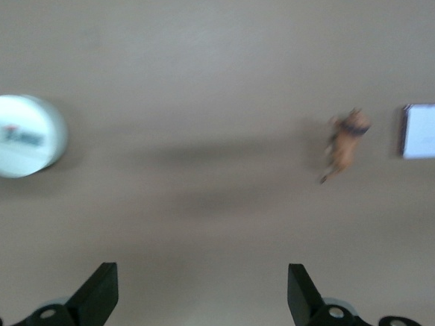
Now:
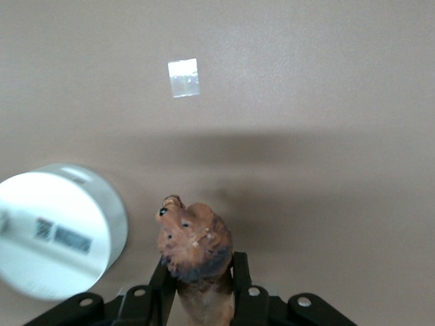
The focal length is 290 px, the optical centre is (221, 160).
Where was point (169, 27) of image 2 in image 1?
[79, 8]
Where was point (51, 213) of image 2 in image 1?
[16, 122]
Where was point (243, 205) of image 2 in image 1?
[135, 114]
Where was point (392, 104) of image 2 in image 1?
[210, 49]
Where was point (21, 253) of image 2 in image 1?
out of view
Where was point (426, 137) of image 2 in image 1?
[231, 67]
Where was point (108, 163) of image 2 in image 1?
[50, 93]
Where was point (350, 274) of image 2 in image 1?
[203, 151]
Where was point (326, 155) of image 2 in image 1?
[178, 80]
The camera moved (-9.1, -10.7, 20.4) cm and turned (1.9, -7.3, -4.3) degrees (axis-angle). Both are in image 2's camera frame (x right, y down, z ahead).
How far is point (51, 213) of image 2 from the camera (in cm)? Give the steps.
Match in image 1: (16, 122)
Lens distortion: small
Corrected for the turn = (16, 122) rotated by (-1.9, 7.3, 4.3) degrees = (70, 121)
Shift in y = 121 - 213 = -92 px
Pixels from centre = 121 - 160 = -39 px
Depth = (focal length × move down - pixels from centre × move ahead) / shift = (290 × (-10.7) - (-39) × 20.4) / (-92) = (-3103 - (-795.6)) / (-92) = -2307.4 / (-92) = 25.1 cm
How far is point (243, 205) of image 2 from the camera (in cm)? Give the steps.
Match in image 1: (135, 114)
Lens distortion: small
Corrected for the turn = (135, 114) rotated by (-1.9, 7.3, 4.3) degrees = (177, 120)
Shift in y = 120 - 205 = -85 px
Pixels from centre = 120 - 160 = -40 px
Depth = (focal length × move down - pixels from centre × move ahead) / shift = (290 × (-10.7) - (-40) × 20.4) / (-85) = (-3103 - (-816)) / (-85) = -2287 / (-85) = 26.9 cm
